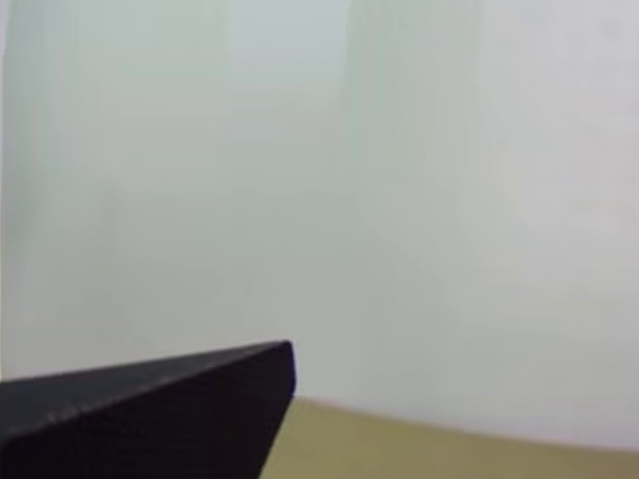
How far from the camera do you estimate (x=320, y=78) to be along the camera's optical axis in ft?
1.898

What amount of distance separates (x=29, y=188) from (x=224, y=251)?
0.944 ft

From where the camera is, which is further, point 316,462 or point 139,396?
point 316,462

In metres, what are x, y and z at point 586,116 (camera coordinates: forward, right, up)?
(0.515, 0.241, 0.113)

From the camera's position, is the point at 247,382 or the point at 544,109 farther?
the point at 544,109

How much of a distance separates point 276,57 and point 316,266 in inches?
8.27

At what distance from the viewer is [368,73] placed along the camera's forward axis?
22.25 inches

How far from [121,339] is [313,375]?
0.240m

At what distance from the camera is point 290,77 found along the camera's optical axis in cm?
58.6

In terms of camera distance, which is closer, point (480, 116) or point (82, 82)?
point (480, 116)

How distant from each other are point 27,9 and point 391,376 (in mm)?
622

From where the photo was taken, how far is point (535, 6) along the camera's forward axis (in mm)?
509

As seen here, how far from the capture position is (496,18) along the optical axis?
1.711ft

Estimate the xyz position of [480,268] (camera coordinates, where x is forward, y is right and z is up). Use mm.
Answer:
(569, 151, -28)

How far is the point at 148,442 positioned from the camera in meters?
0.071

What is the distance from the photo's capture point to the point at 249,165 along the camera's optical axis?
0.614 metres

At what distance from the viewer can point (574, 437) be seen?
567 mm

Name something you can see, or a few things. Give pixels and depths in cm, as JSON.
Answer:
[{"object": "pale panel", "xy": [586, 68], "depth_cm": 50.6}]
